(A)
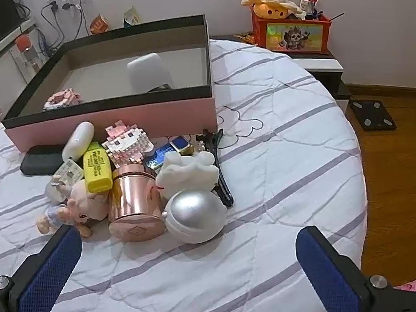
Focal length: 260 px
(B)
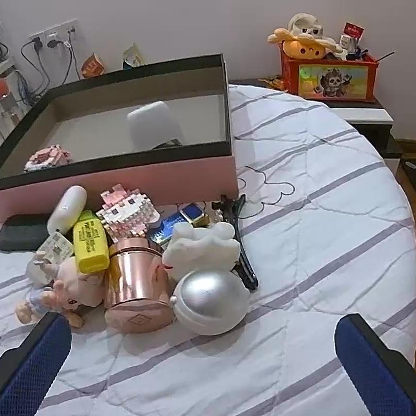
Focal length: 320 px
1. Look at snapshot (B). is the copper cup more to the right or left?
Left.
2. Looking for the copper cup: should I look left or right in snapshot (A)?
Left.
